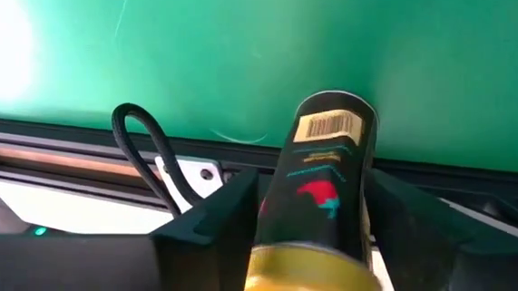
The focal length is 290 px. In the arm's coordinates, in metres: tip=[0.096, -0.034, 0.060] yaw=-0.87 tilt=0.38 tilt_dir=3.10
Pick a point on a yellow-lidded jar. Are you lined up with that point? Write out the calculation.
Yellow-lidded jar: pixel (322, 190)
Spot straight below the gripper: (324, 108)
Gap right in the picture ≈ 0.007 m
Gap up in the picture ≈ -0.006 m
Picture right, in the arm's axes = (cos(yaw), sin(yaw)) = (cos(-0.87), sin(-0.87)) = (0.645, -0.764)
Picture up, in the arm's axes = (-sin(yaw), cos(yaw)) = (0.764, 0.645)
Move = gap right × picture right + gap up × picture up = 0.007 × (0.645, -0.764) + (-0.006) × (0.764, 0.645) = (0.000, -0.009) m
Target = tip + move = (0.096, -0.034) + (0.000, -0.009) = (0.096, -0.043) m
Length of the move = √(0.000² + (-0.009)²) = 0.009 m
Lined up (within 0.02 m)? 0.009 < 0.02, so yes
